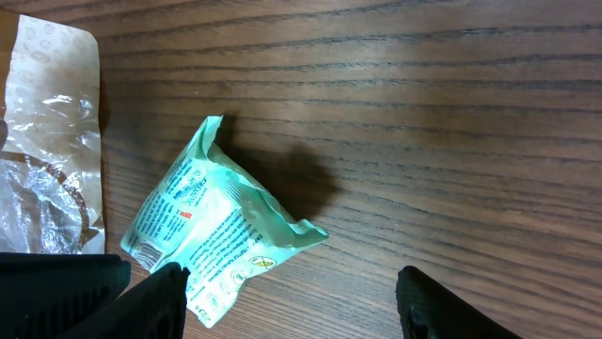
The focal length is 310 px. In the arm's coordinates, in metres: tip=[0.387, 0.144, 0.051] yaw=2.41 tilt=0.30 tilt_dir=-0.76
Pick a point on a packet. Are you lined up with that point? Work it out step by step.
Packet: pixel (212, 225)
Going straight down, the gripper lands at: (334, 194)
Error right in the image: about -0.052 m
Error up in the image: about -0.011 m
Image right, in the arm's axes = (cos(yaw), sin(yaw)) = (cos(2.41), sin(2.41)) = (-0.744, 0.668)
Image up, in the arm's axes = (-sin(yaw), cos(yaw)) = (-0.668, -0.744)
Move = error right * image right + error up * image up = -0.052 * (-0.744, 0.668) + (-0.011) * (-0.668, -0.744) = (0.046, -0.027) m
New position = tip + move = (0.387, 0.144) + (0.046, -0.027) = (0.433, 0.117) m
Distance to move = sqrt(0.046^2 + (-0.027)^2) = 0.053 m
Lined up (within 0.02 m)? 0.053 >= 0.02, so no
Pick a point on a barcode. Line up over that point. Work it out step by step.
Barcode: pixel (149, 254)
Going straight down, the gripper lands at: (334, 194)
Error right in the image: about -0.105 m
Error up in the image: about -0.050 m
Image right, in the arm's axes = (cos(yaw), sin(yaw)) = (cos(2.41), sin(2.41)) = (-0.744, 0.668)
Image up, in the arm's axes = (-sin(yaw), cos(yaw)) = (-0.668, -0.744)
Move = error right * image right + error up * image up = -0.105 * (-0.744, 0.668) + (-0.050) * (-0.668, -0.744) = (0.112, -0.033) m
New position = tip + move = (0.387, 0.144) + (0.112, -0.033) = (0.499, 0.111) m
Distance to move = sqrt(0.112^2 + (-0.033)^2) = 0.117 m
Lined up already (within 0.02 m)? 0.117 >= 0.02, so no
